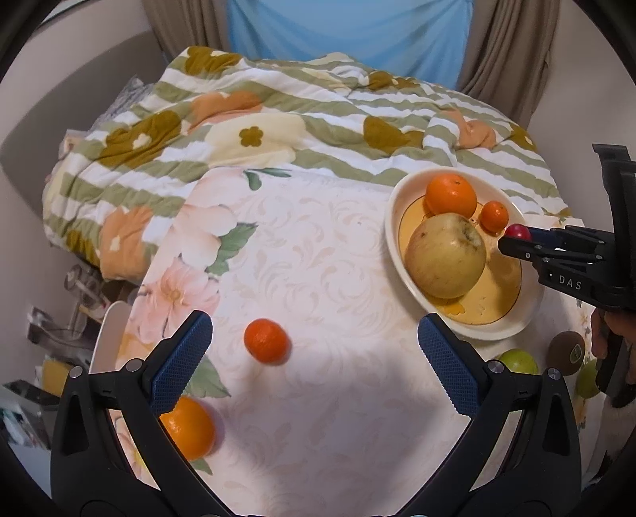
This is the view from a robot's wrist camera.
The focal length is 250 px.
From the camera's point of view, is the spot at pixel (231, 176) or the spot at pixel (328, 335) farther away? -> The spot at pixel (231, 176).
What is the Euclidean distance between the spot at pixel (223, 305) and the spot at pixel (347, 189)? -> ~185 mm.
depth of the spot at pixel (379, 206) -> ~265 mm.
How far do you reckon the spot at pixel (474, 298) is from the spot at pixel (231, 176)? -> ~313 mm.
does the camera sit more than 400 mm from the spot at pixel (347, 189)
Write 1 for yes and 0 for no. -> 0
